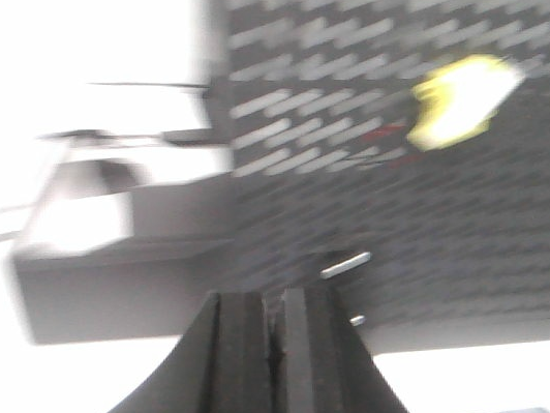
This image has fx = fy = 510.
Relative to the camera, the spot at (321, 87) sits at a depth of 252 mm.
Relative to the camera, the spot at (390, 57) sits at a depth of 250 mm.
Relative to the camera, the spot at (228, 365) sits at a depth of 85 mm.
